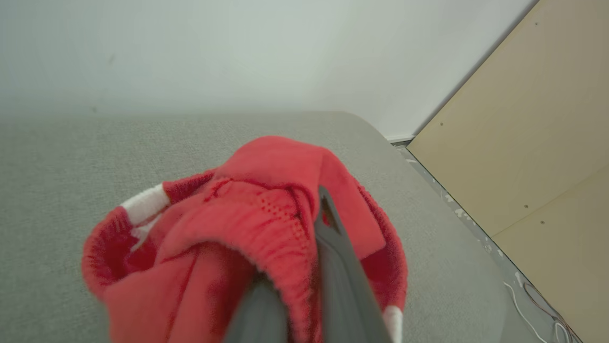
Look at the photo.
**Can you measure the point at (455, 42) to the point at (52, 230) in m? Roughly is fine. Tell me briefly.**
Around 1.12 meters.

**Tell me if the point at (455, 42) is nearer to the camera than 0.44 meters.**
No

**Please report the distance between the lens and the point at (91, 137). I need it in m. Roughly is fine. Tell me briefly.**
The point at (91, 137) sits about 0.29 meters away.

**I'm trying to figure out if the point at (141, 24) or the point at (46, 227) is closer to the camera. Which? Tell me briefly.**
The point at (46, 227), it seems.

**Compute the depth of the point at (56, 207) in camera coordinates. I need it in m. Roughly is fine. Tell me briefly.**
I'd estimate 0.22 meters.

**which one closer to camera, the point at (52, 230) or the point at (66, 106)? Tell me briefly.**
Looks like the point at (52, 230).

